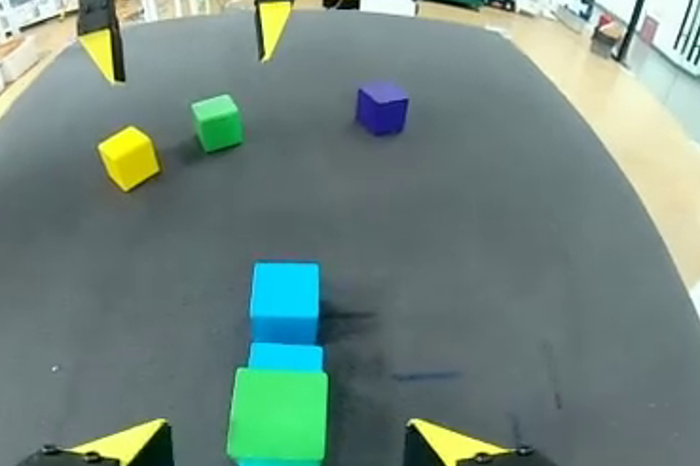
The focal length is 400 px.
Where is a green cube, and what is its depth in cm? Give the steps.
Location: (279, 406)
Edges: (229, 413), (326, 419)
Size in the image = sqrt((326 - 229)^2 + (419 - 413)^2) = 97 px
True size: about 3.0 cm
Depth = focal length * true size / size in the image = 400 * 3.0 / 97 = 12.4 cm
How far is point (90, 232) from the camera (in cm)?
24.2
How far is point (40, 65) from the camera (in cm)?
212.1
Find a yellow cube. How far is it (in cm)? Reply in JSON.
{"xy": [128, 154], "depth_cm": 24.6}
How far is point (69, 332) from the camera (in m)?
0.20
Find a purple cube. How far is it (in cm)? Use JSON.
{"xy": [380, 99], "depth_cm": 27.7}
